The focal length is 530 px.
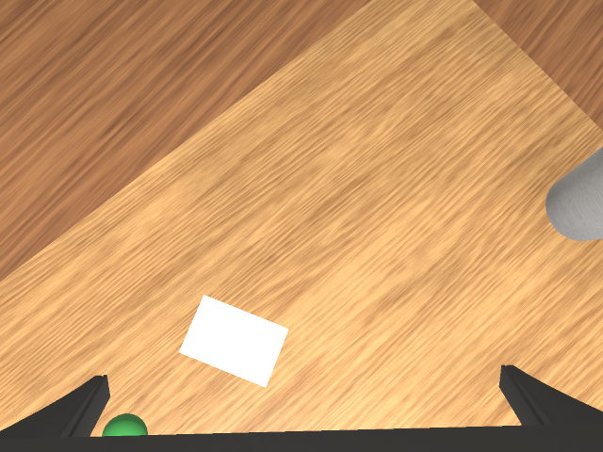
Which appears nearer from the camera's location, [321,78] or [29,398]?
[29,398]

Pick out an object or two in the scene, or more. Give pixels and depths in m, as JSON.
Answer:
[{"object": "ball", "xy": [125, 426], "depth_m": 0.303}, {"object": "block", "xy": [234, 341], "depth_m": 0.287}]

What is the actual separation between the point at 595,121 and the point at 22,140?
1.336 ft

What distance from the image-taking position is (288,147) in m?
0.368

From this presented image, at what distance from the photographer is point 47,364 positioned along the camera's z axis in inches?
12.95

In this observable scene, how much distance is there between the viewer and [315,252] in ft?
1.161

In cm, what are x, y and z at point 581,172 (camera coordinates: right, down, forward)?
(17.1, -3.3, 32.2)

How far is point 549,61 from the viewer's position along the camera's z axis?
1.297 ft

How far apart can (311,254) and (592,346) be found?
0.646 ft

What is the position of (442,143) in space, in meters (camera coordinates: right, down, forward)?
(0.100, -0.059, 0.376)

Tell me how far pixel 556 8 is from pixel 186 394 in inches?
15.32

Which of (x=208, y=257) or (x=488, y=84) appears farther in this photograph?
(x=488, y=84)

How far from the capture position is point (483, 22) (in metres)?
0.398

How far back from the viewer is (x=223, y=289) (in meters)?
0.345

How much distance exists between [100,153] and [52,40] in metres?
0.092

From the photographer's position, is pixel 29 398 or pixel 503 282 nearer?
pixel 29 398

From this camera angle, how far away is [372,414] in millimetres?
334

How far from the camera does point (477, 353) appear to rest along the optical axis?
34.6 cm
